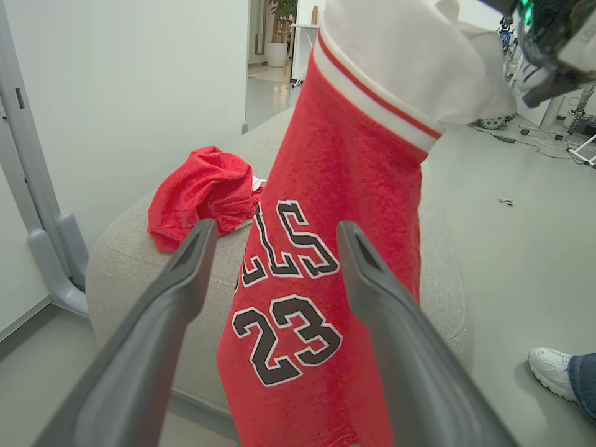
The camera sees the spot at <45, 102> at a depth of 51.6 cm.
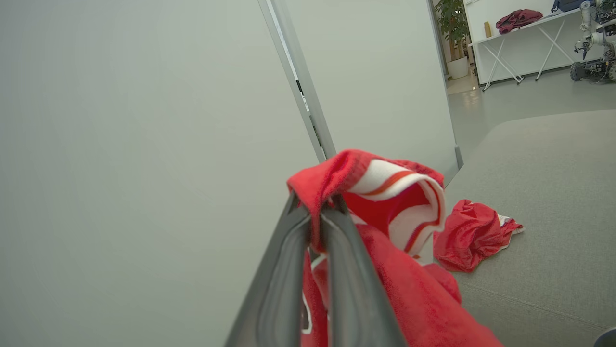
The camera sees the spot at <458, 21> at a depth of 391.9 cm.
